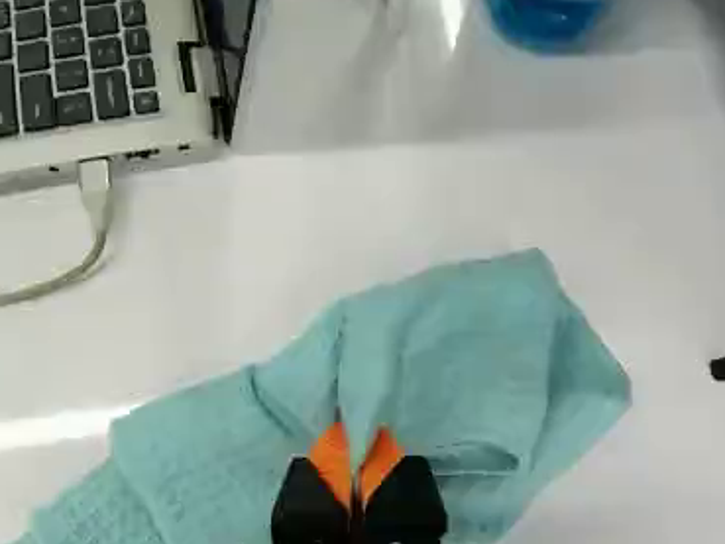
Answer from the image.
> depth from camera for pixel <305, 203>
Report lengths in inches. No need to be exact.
10in.
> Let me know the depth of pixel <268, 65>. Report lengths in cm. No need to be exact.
28cm.
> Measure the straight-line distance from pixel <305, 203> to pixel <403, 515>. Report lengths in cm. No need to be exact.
17cm.
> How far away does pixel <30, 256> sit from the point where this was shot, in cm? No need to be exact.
23cm.
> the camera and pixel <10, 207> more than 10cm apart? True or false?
True.
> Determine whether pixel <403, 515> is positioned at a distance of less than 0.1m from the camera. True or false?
False.
